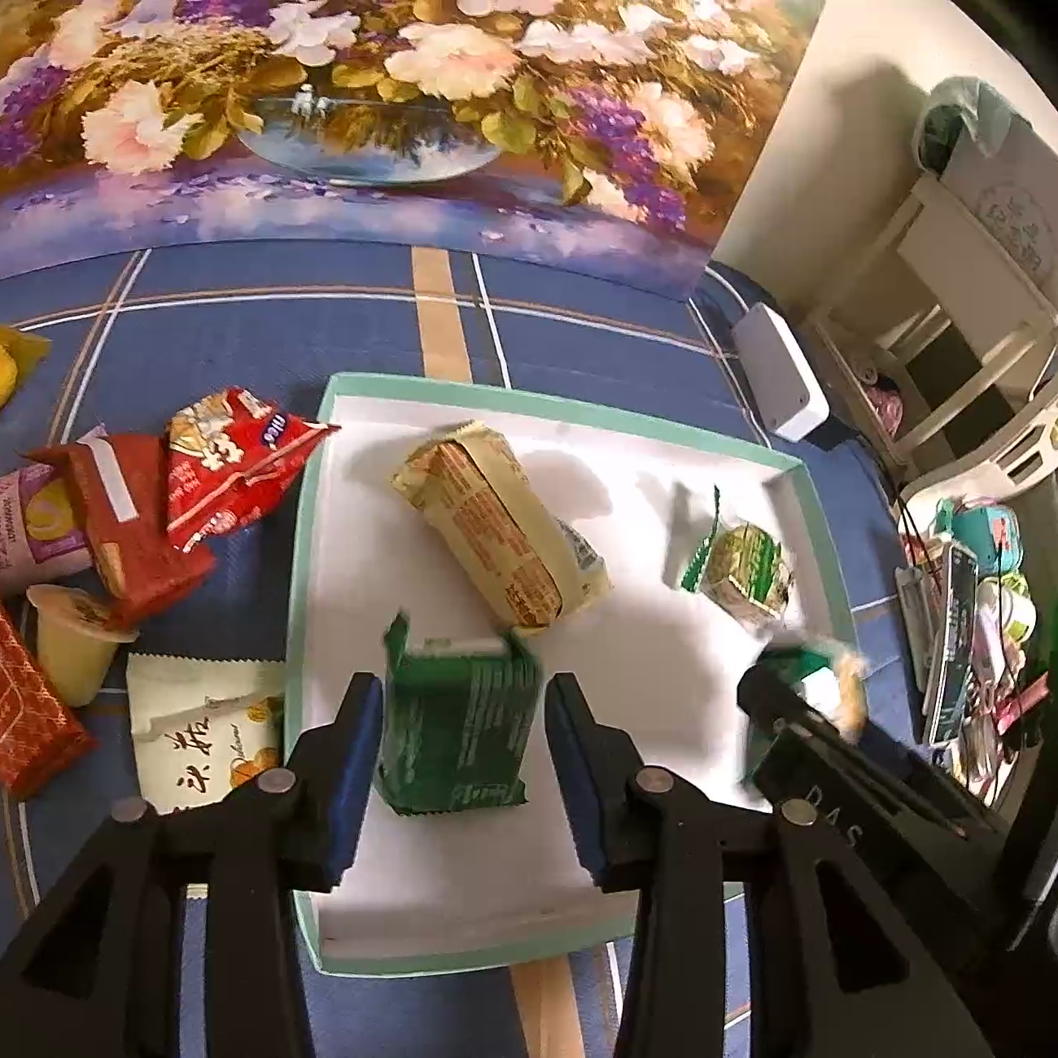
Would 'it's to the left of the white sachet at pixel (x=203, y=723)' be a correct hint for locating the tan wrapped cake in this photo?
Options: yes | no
no
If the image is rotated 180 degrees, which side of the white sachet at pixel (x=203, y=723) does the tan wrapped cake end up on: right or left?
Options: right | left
left
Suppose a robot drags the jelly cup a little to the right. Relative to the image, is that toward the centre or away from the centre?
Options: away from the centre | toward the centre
toward the centre
